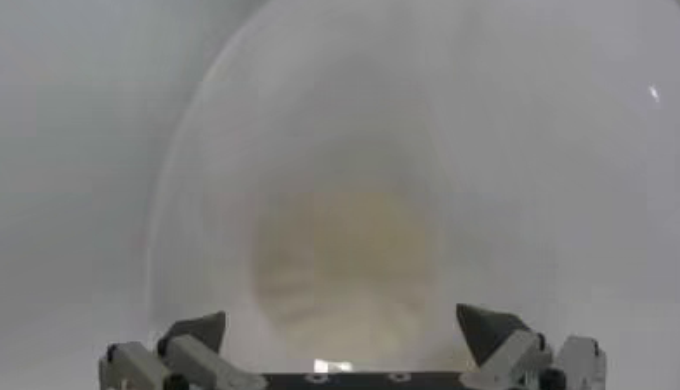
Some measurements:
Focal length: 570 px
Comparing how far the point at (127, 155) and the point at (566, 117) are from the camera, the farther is the point at (566, 117).
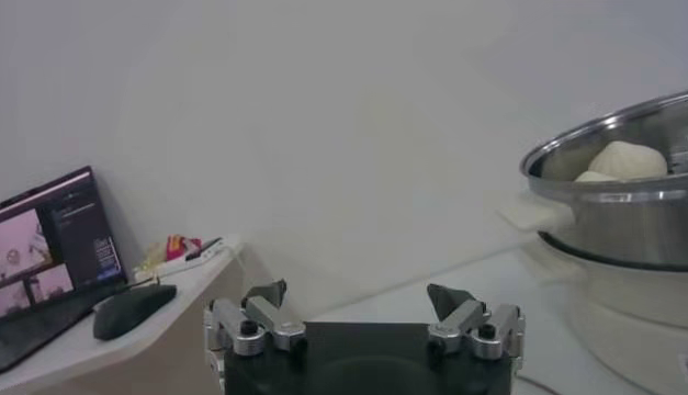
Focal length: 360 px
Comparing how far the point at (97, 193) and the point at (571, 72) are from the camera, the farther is the point at (97, 193).
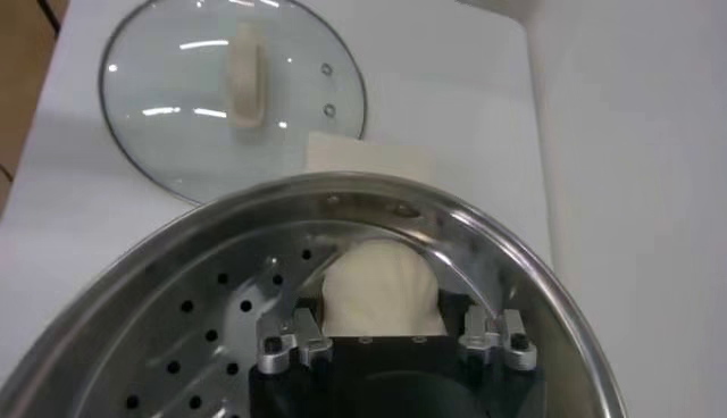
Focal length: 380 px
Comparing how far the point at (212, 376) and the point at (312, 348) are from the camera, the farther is the point at (212, 376).
